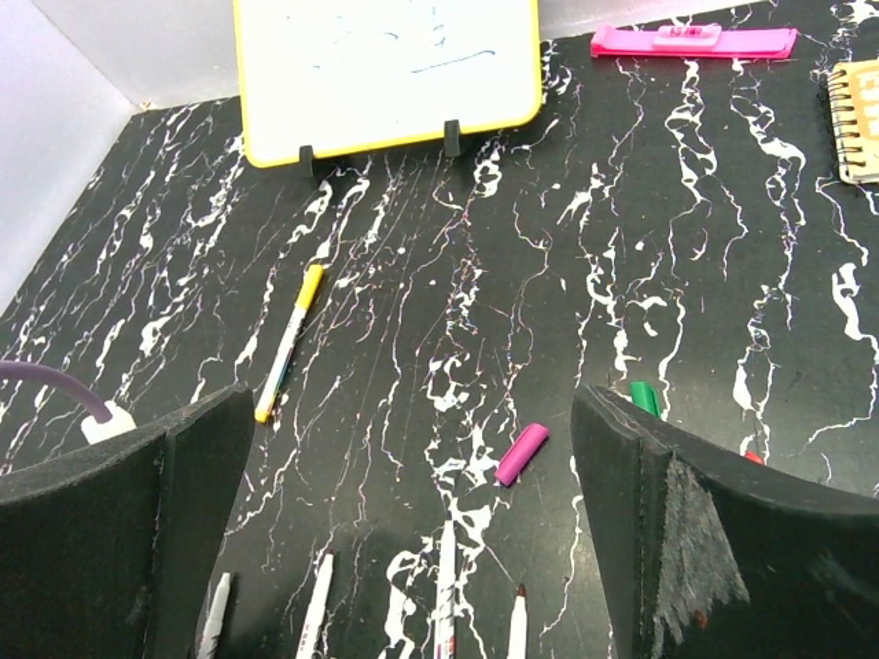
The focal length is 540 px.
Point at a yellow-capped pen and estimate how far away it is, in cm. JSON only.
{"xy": [291, 342], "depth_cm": 43.6}
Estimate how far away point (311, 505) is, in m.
0.365
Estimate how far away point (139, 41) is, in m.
0.675
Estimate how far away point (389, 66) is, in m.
0.482
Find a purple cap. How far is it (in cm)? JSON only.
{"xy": [521, 455], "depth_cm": 32.4}
